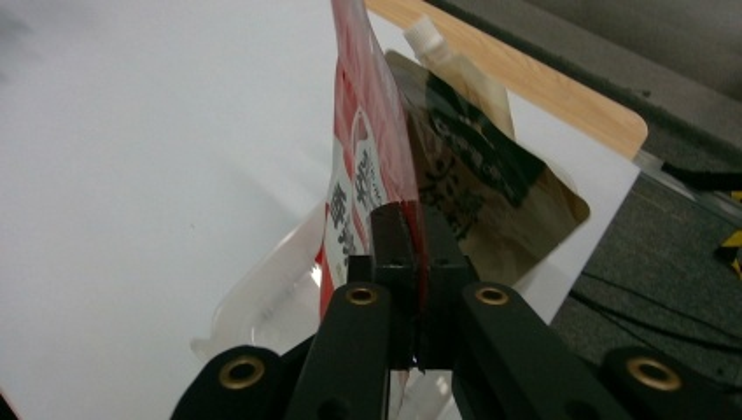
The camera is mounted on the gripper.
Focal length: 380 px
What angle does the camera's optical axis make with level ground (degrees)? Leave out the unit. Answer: 62
